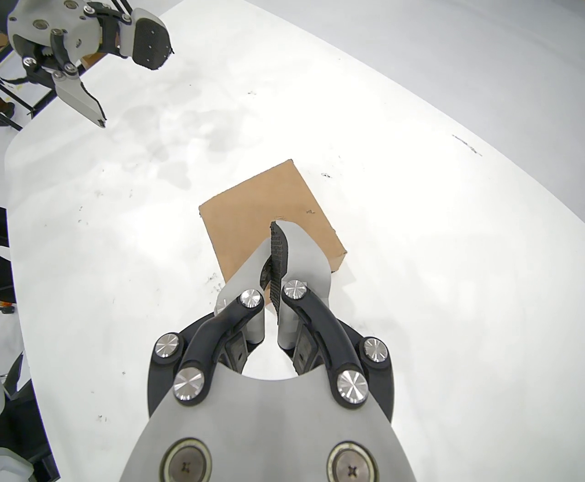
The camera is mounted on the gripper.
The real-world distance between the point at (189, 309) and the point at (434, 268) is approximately 24.3 centimetres.
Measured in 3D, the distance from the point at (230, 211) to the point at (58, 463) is 34.8 centimetres.
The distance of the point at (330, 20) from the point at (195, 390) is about 201.7 centimetres.
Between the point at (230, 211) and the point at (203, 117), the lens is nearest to the point at (230, 211).
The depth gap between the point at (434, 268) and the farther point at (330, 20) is 116.1 centimetres.
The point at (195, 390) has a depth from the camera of 5.6 centimetres.
